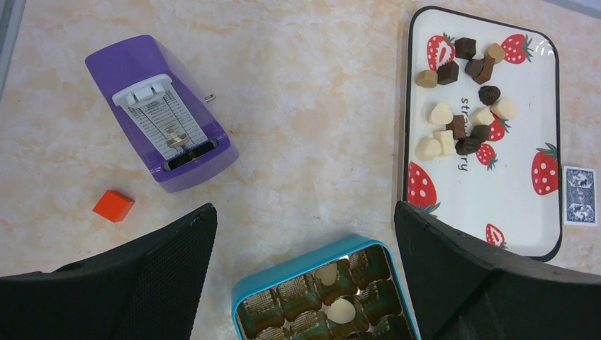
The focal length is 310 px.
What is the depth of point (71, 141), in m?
0.331
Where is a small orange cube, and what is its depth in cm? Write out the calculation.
Pixel: (113, 205)
Edge pixels: (106, 218), (120, 193)
Span in the image = sqrt((120 - 106)^2 + (218 - 193)^2) = 29 px
Actual span: about 2.9 cm
Distance from the camera = focal length * actual span / span in the image = 310 * 2.9 / 29 = 31.0 cm
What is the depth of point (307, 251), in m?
0.379
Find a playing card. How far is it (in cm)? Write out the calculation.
Pixel: (579, 195)
Edge pixels: (579, 167), (580, 224)
Span in the image = sqrt((580 - 579)^2 + (224 - 167)^2) = 57 px
Actual span: about 8.7 cm
Distance from the camera = focal length * actual span / span in the image = 310 * 8.7 / 57 = 47.3 cm
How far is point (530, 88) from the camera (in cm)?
47.8
